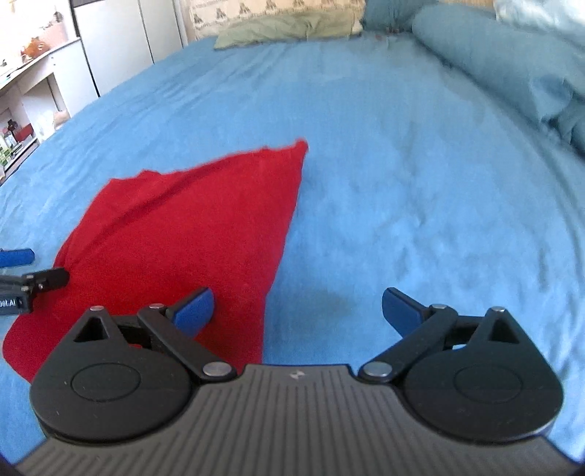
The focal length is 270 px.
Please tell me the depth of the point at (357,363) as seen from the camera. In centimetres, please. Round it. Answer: 15
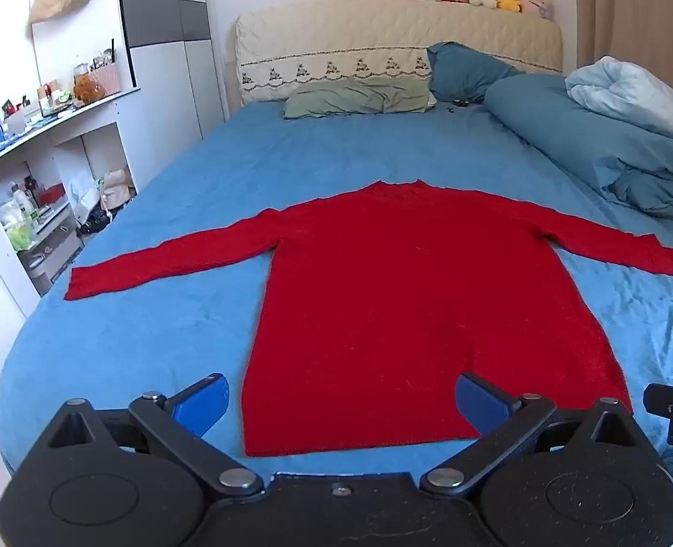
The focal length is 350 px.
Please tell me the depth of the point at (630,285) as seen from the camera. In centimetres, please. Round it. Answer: 42
